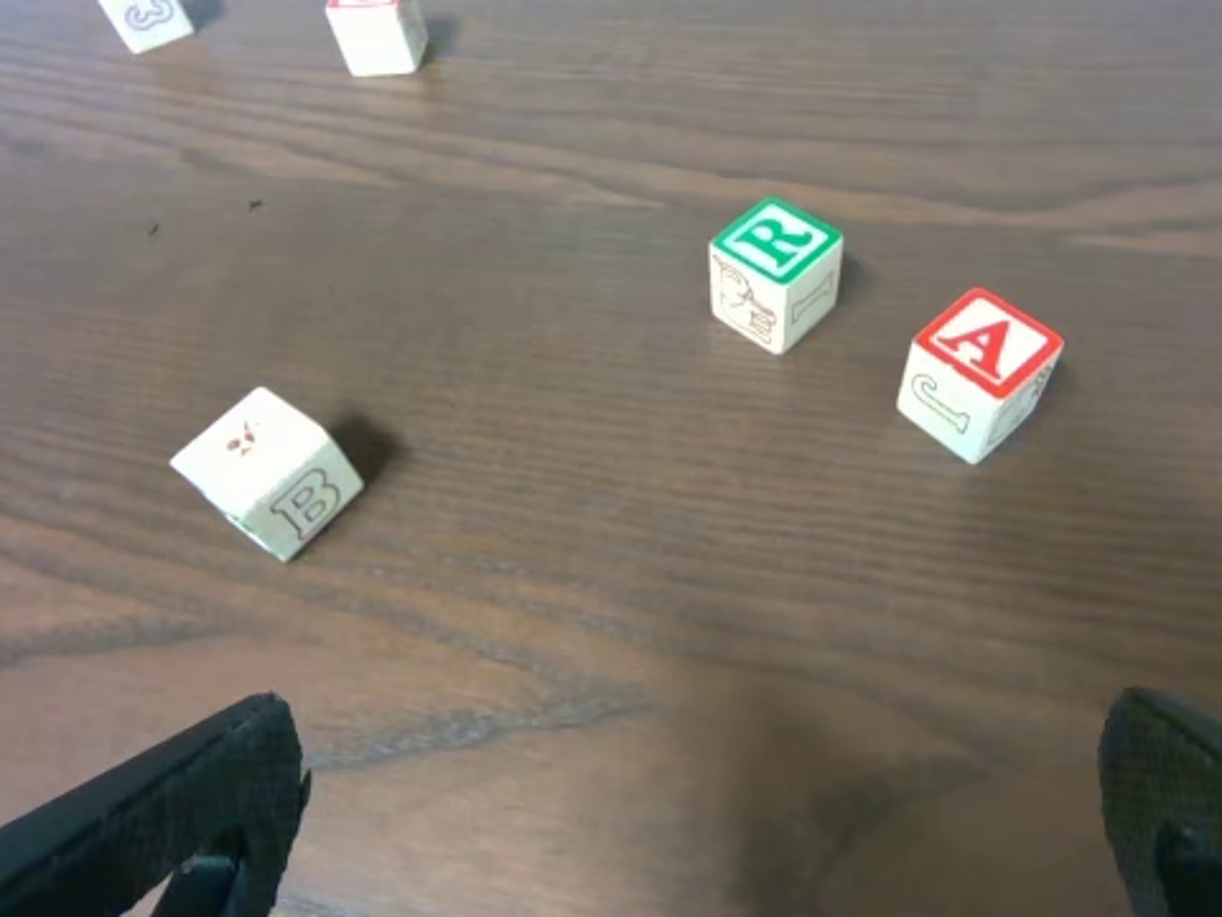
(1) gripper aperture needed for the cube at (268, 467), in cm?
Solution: 3.9 cm wide.
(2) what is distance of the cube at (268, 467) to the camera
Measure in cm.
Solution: 21.2 cm.
